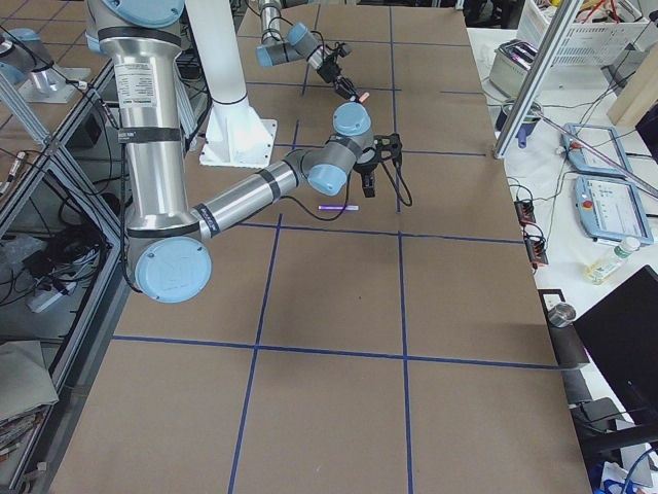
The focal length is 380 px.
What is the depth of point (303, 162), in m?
0.869
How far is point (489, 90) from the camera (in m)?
1.868
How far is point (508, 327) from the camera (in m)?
1.056
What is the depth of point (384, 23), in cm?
205.8
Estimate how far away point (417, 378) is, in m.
0.977
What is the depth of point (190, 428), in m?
0.909
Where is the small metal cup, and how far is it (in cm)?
(561, 315), 108.6 cm
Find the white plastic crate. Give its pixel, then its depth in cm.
(598, 29), 183.0 cm
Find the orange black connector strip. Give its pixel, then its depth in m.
(537, 247), 1.280 m
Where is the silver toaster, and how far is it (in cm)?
(513, 60), 175.1 cm
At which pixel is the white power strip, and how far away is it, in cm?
(36, 304), 186.8 cm
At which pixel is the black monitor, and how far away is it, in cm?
(619, 334), 85.8 cm
